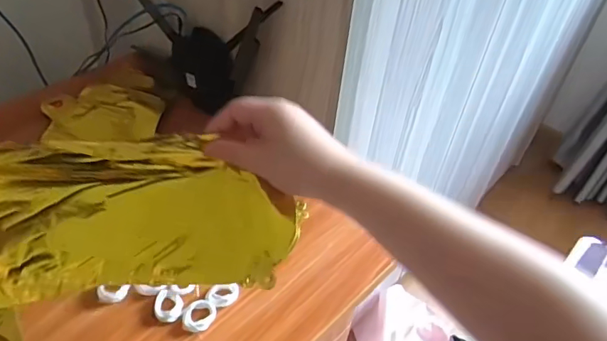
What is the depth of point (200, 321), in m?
0.49
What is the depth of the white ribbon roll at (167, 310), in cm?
49.7
